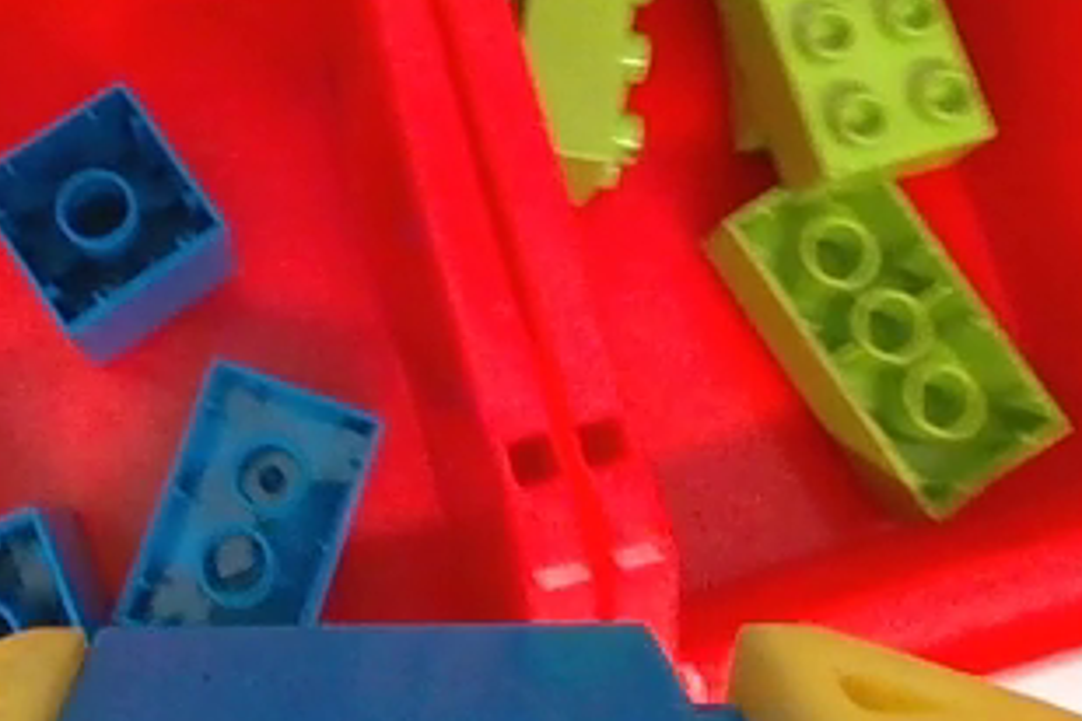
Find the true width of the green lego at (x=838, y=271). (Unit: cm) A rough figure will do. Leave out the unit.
4
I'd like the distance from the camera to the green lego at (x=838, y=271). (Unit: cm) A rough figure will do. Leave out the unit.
26
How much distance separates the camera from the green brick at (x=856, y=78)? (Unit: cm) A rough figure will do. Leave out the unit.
24
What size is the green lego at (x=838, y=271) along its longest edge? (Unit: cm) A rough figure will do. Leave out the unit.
6
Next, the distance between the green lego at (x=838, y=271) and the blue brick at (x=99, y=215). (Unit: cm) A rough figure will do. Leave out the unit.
14
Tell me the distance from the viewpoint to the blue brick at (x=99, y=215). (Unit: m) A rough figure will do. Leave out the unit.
0.24
